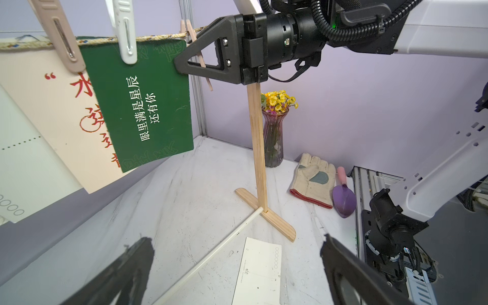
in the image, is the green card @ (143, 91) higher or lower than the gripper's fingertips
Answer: higher
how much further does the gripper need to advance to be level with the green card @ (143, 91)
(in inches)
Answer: roughly 5.4 in
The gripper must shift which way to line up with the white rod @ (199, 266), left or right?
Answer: left
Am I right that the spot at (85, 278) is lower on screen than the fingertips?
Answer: yes
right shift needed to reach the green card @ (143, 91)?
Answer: no
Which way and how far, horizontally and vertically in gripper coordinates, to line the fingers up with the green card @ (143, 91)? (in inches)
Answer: left: 4.3 in; up: 2.2 in
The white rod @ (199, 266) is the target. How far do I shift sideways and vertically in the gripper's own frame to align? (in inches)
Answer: left: 3.8 in; down: 12.6 in
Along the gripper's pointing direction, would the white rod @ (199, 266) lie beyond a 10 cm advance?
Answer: yes
